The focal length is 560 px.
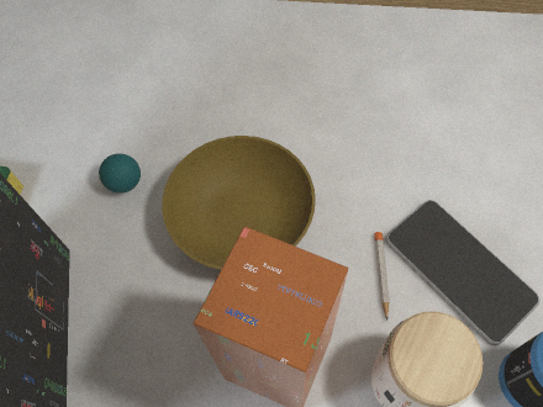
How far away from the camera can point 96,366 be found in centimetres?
50.9

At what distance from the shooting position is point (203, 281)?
54.2cm

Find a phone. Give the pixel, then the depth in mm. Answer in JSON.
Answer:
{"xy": [463, 271], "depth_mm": 528}

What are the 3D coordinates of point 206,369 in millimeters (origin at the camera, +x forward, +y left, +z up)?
(504, 57, -147)

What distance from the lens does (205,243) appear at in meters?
0.55

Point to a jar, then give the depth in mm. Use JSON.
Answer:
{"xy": [426, 368], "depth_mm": 404}

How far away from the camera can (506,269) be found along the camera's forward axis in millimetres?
528

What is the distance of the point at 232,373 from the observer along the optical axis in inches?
17.56

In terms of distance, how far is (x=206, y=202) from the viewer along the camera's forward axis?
576 mm

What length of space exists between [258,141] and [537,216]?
0.30m

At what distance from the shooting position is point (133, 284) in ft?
1.78

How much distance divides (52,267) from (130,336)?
92 mm

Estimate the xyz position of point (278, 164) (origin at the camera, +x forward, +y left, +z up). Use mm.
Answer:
(572, -7, 40)

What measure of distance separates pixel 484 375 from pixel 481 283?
0.09 m

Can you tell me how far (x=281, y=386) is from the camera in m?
0.40

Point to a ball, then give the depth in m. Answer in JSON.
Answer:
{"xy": [120, 173], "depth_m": 0.558}

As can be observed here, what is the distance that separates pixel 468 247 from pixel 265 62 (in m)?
0.31

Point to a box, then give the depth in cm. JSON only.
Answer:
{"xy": [272, 317], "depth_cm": 33.9}
